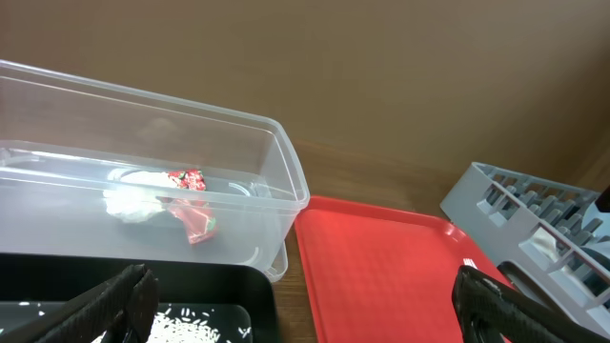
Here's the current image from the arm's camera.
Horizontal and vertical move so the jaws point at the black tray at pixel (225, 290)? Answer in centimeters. left: 6.9; down: 13.7
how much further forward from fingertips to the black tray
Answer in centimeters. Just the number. 12.4
